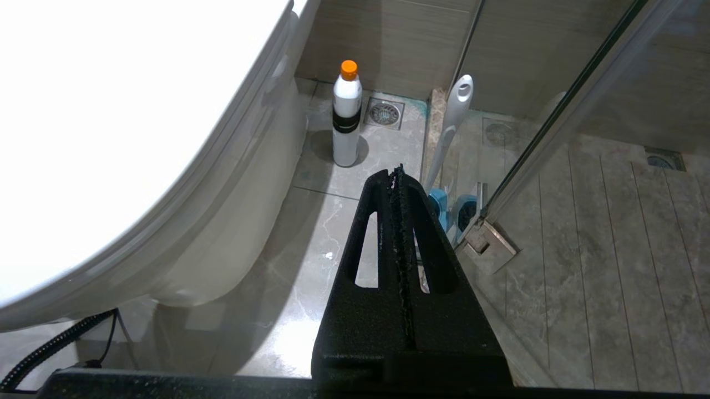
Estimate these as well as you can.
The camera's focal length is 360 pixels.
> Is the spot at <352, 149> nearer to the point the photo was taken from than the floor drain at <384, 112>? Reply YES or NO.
YES
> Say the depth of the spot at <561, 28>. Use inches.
Maybe 27.6 inches.
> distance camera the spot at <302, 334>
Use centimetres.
The camera is 68.5 centimetres from the spot at <302, 334>.
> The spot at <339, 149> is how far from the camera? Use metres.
About 0.823 metres.
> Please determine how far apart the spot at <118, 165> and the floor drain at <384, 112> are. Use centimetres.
About 70.2 centimetres.
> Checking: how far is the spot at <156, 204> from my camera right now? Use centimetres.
34.3 centimetres.
